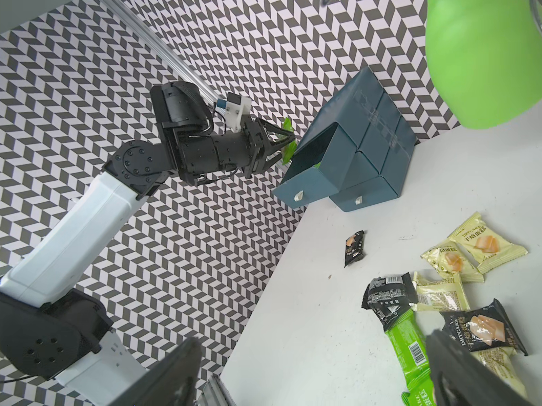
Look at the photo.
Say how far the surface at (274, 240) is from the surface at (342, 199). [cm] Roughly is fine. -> 43 cm
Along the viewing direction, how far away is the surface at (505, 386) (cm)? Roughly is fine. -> 6 cm
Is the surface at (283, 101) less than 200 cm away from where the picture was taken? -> yes
